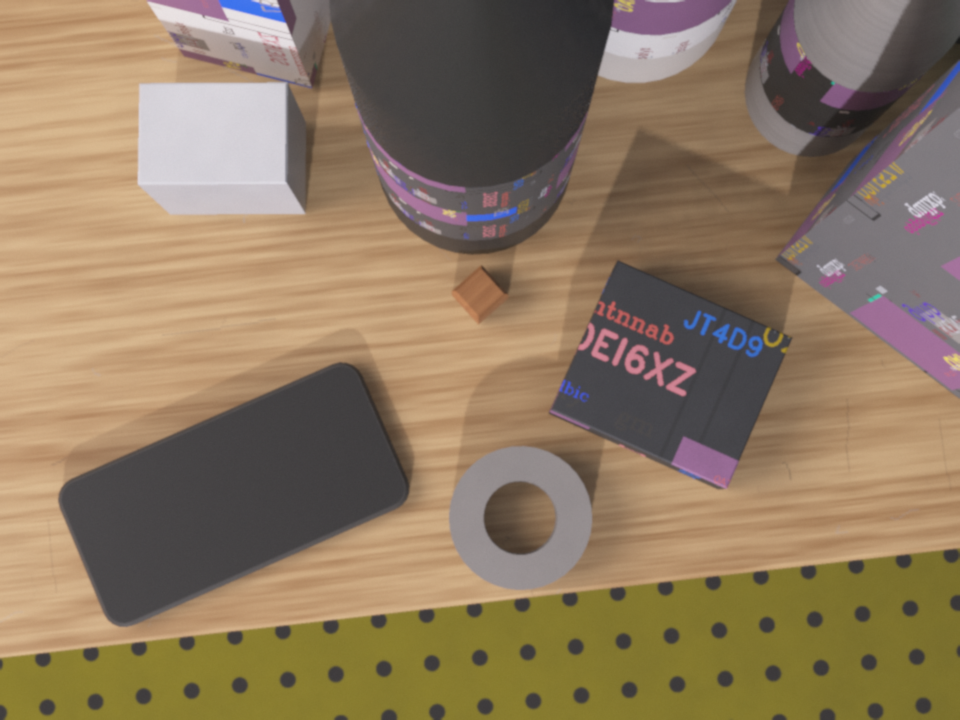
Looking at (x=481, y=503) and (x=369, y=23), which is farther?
(x=481, y=503)

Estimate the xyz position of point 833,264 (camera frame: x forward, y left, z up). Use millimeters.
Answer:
(665, -146, 40)

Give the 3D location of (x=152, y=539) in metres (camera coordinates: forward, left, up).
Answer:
(0.704, 0.143, -0.079)

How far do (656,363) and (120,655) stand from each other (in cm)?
99.1

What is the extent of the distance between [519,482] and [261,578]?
0.122 metres

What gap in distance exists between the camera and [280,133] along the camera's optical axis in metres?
0.657

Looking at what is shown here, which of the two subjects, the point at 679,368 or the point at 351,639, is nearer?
the point at 679,368

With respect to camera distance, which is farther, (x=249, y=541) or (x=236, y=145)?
(x=249, y=541)

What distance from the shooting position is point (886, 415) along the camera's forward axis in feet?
2.351

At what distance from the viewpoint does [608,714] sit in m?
1.537

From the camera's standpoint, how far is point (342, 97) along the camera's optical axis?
73.0 cm

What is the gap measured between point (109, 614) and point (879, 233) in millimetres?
364

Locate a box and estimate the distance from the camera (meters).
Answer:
[222, 148], 0.656 meters

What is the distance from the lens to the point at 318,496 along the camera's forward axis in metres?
0.705

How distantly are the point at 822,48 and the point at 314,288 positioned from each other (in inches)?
9.93

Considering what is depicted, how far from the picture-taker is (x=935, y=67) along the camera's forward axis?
731mm

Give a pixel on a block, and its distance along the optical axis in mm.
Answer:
(479, 294), 704 mm

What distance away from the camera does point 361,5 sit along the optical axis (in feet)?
1.559

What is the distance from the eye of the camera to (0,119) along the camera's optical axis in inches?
28.69
